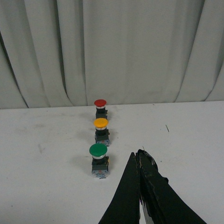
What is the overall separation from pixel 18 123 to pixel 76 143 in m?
0.240

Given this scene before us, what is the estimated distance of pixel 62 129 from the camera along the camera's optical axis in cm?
58.4

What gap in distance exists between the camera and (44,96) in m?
0.681

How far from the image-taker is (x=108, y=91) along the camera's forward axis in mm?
667

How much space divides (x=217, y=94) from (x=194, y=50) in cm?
21.7

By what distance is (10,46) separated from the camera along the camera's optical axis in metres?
0.563

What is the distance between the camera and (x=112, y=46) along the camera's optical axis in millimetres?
567

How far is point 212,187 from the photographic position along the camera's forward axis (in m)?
0.387

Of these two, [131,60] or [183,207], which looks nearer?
[183,207]

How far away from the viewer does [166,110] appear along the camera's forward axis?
66.2 centimetres

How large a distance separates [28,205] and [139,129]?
1.156ft

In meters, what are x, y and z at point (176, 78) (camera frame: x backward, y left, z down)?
(-0.642, -0.223, -0.116)

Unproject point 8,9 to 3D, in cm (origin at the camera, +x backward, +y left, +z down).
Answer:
(-51.0, 28.2, -28.0)

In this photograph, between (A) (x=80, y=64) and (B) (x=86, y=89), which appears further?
(B) (x=86, y=89)

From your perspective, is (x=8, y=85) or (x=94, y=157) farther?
(x=8, y=85)

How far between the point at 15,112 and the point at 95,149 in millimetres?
443

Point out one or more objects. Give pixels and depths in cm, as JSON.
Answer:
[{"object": "green button", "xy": [98, 158], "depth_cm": 38.5}]

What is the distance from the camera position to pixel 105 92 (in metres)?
0.668
